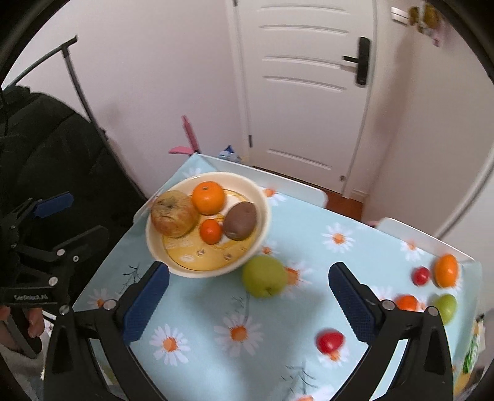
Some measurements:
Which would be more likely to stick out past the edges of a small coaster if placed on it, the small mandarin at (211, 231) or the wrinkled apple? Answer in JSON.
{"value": "the wrinkled apple"}

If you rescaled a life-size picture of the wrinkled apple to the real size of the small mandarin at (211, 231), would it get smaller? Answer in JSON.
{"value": "yes"}

